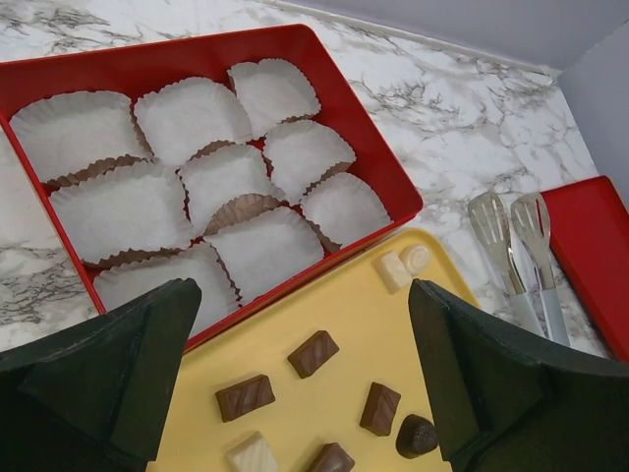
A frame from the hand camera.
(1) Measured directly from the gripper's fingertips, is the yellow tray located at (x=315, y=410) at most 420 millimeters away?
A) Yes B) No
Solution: A
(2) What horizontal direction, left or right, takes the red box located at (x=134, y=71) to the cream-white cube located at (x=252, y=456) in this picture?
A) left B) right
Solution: B
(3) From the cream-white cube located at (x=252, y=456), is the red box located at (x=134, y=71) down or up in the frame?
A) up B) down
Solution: A
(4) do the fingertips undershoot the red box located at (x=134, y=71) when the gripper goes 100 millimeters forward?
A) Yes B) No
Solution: A
